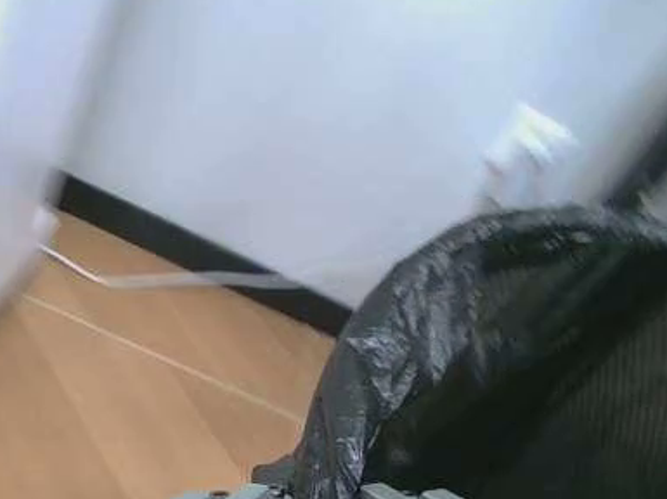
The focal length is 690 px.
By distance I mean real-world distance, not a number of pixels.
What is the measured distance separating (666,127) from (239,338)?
1.859 feet

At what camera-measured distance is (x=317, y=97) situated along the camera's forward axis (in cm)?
91.8

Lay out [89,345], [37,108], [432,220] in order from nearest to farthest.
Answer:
[37,108]
[89,345]
[432,220]

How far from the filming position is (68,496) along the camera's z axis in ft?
1.897

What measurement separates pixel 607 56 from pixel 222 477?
68.6cm

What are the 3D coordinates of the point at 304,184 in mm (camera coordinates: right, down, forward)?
(-43, -88, 965)

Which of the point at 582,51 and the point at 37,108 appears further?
the point at 582,51

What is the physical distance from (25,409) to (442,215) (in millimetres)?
604

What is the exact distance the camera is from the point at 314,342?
3.278 ft

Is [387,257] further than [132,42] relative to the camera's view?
Yes

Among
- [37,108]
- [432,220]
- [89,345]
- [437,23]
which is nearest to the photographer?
[37,108]

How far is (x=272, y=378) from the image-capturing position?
2.883 feet

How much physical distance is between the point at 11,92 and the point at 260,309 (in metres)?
0.562

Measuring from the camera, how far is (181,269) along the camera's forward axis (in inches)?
39.22

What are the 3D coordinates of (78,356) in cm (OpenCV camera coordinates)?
(-28.9, 12.0, 74.3)

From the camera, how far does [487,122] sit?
92.9 centimetres

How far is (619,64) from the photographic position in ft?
2.959

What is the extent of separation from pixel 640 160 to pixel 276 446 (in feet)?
1.714

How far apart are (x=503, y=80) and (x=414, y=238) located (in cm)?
23.5

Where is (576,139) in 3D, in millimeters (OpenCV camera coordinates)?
(314, -140, 939)

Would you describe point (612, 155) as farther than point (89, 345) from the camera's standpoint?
Yes

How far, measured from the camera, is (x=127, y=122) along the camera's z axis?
3.062 ft

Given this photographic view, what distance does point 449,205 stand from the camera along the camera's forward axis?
97.4cm
